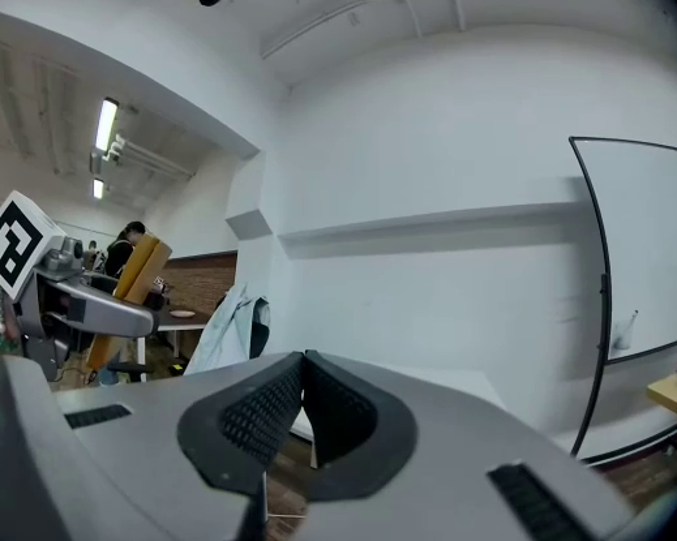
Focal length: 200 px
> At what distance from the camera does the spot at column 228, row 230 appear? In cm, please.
Close to 168.8 centimetres.
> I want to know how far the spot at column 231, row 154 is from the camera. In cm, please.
Estimated at 198.9 centimetres.
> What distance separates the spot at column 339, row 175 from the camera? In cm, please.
Depth: 115.6 centimetres.
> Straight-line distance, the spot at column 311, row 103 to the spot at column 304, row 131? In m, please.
Roughly 0.350 metres in a straight line.
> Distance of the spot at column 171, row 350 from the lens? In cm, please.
I'd say 213.9 centimetres.
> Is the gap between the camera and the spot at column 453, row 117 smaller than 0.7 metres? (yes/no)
No
